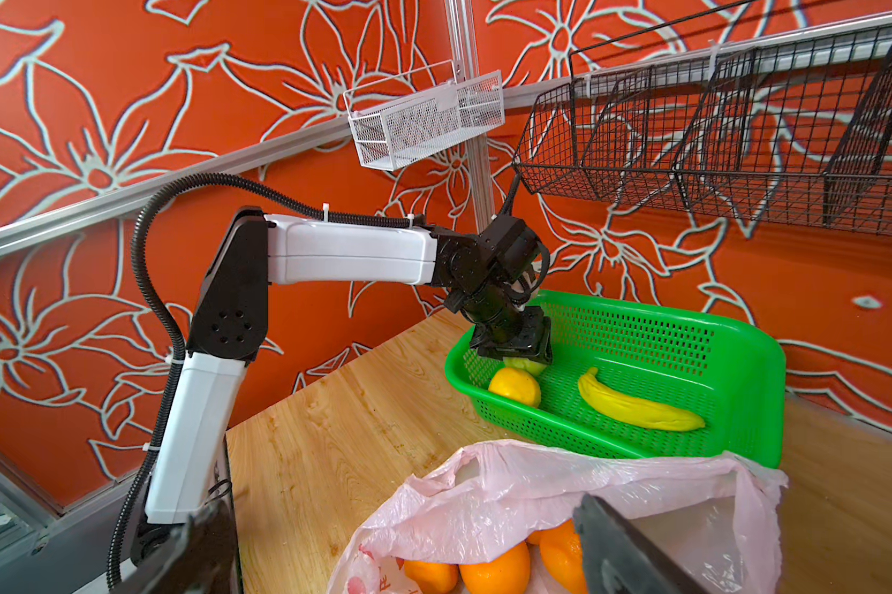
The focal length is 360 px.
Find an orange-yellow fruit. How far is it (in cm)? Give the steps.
Position in the image: (494, 580)
Endpoints: (469, 591), (530, 568)
Apparent span = sqrt((530 - 469)^2 + (591 - 568)^2) = 65 px
Actual span: about 6.4 cm
Distance = focal length * actual span / apparent span = 360 * 6.4 / 65 = 35.4 cm
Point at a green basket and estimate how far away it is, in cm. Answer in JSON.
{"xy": [705, 364], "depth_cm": 50.8}
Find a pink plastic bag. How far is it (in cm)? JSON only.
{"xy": [505, 489], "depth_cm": 31.8}
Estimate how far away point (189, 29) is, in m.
0.529
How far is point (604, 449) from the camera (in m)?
0.391
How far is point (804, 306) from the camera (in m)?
0.452
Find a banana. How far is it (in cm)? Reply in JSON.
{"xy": [644, 413], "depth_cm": 47.3}
